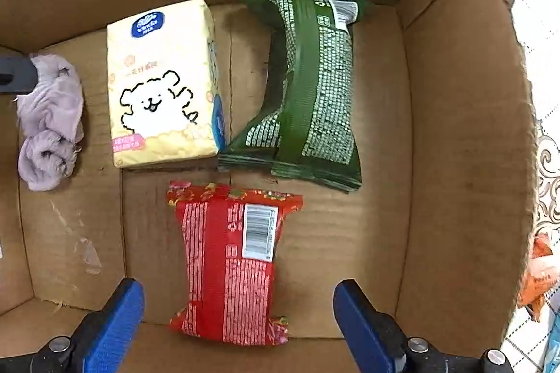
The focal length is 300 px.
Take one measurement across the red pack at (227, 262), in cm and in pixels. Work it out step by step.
True span ≈ 9.5 cm
Edge pixels: (219, 340), (236, 188)
Span in pixels = √((236 − 219)² + (340 − 188)²) = 153 px
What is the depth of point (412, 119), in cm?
16.5
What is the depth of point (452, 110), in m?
0.116
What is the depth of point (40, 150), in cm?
16.1
